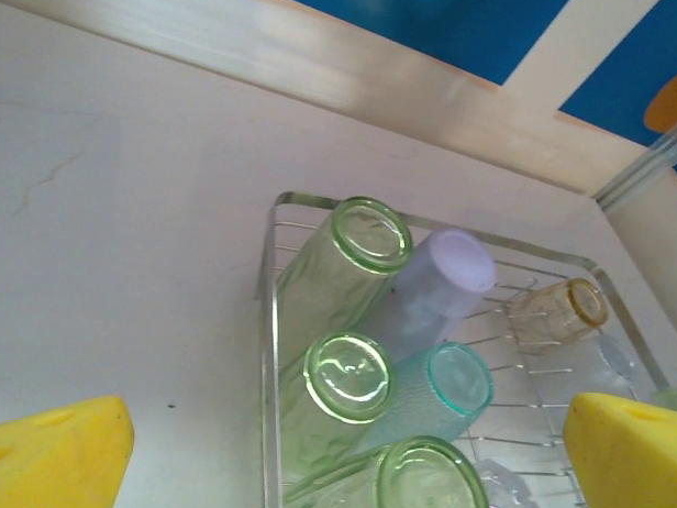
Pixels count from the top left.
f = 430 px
I'd like to know the distance between pixel (599, 346) and pixel (295, 235). In centimeters, please. Round it. 33 centimetres.
What's the camera depth reading for pixel (599, 346)? In centimeters, please. Round it. 42 centimetres.
I'm wondering how far pixel (298, 161) is from pixel (24, 31). In centimeters, please. Round it. 35 centimetres.
